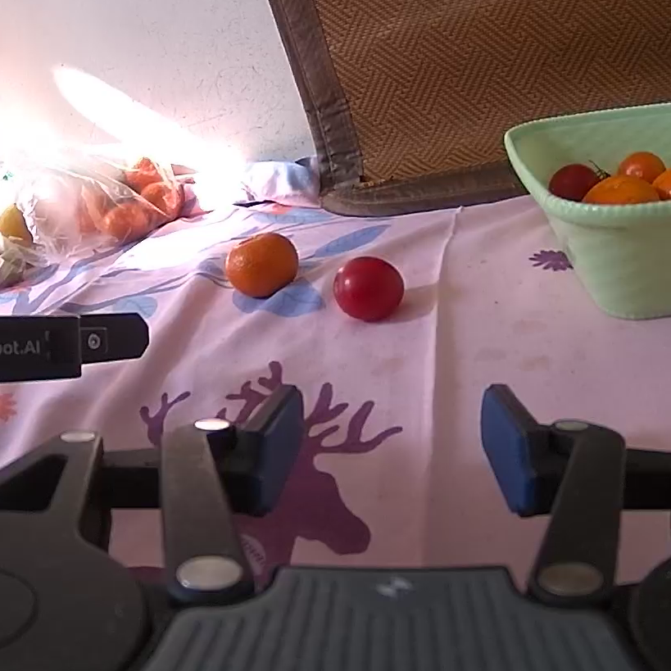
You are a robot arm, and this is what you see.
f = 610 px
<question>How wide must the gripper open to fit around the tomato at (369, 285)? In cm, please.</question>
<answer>2.9</answer>
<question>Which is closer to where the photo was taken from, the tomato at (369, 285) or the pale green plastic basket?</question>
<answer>pale green plastic basket</answer>
